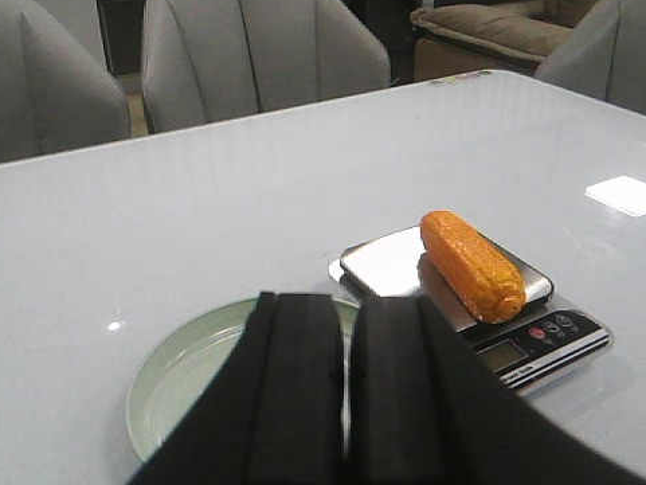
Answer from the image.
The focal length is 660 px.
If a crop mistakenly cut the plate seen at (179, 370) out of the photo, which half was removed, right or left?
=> Left
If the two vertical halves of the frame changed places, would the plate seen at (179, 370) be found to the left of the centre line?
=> No
